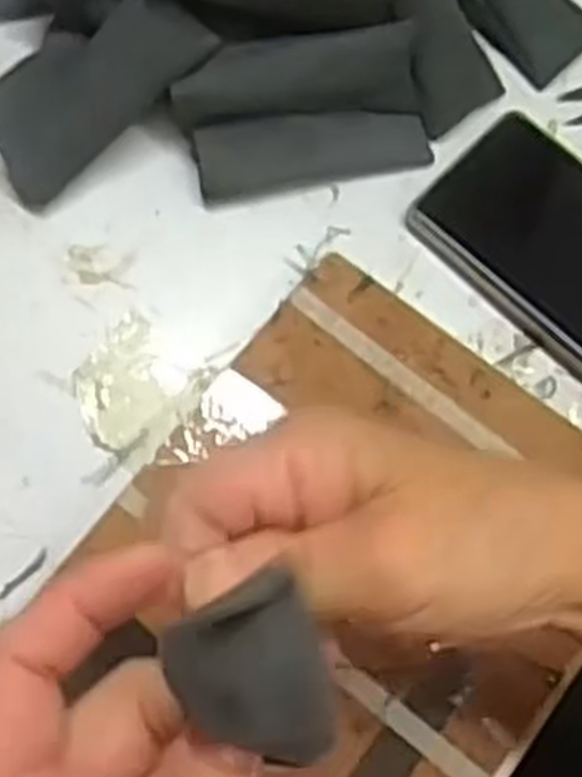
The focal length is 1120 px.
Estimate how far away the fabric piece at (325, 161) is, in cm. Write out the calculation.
Opposite edges: (196, 167), (423, 127)
Actual span ≈ 10.2 cm
Span in pixels = √((423 − 196)² + (167 − 127)²) = 230 px
Distance = focal length × actual span ÷ span in pixels = 1120 × 10.2 ÷ 230 = 49.7 cm
